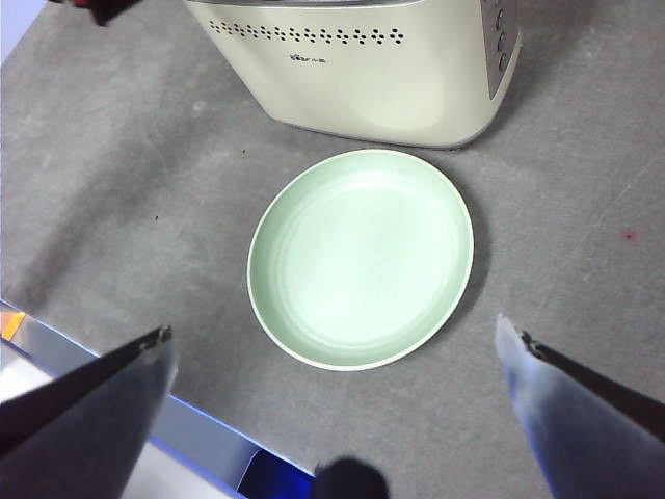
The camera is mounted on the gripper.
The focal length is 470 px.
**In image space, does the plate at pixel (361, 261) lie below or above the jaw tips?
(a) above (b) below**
a

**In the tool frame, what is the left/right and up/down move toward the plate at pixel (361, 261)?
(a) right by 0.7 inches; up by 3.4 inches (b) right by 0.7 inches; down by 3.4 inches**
b

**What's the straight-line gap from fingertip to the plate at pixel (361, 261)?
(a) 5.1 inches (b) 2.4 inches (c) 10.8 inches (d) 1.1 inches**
c

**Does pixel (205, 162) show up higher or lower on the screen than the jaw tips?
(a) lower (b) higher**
b

